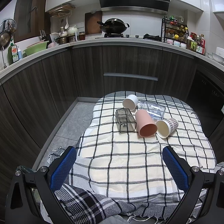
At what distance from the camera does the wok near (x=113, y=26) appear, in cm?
82.9 centimetres
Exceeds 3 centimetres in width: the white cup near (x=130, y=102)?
yes
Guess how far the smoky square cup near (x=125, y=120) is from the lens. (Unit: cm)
45.5 centimetres
